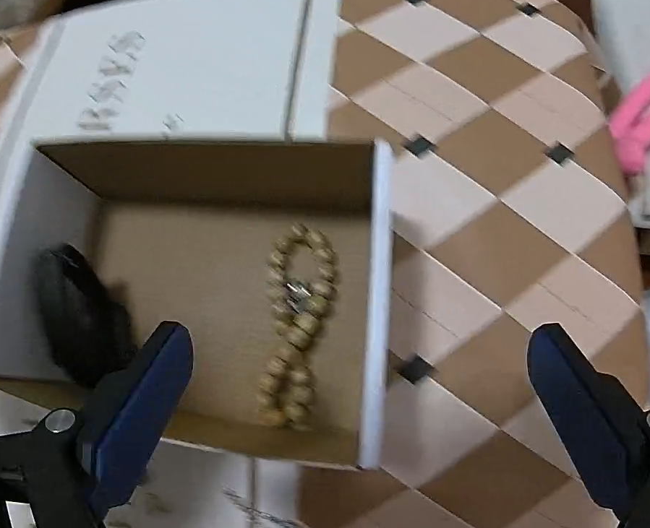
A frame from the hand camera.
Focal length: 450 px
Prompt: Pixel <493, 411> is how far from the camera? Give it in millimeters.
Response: 198 mm

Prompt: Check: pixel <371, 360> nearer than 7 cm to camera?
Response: no

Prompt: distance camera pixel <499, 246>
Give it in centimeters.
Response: 21.7 cm

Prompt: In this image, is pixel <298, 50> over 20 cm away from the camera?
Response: yes

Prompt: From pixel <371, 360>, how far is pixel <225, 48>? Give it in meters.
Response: 0.229 m

